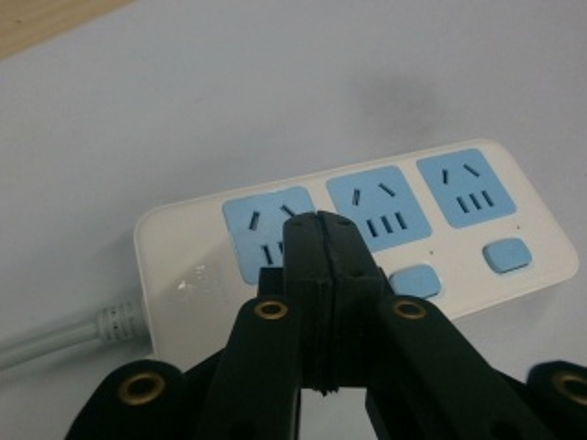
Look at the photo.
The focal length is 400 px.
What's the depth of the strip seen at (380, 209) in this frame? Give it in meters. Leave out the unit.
0.157
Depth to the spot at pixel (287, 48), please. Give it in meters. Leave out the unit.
0.236
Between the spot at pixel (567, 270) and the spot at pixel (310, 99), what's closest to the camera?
spot at pixel (567, 270)
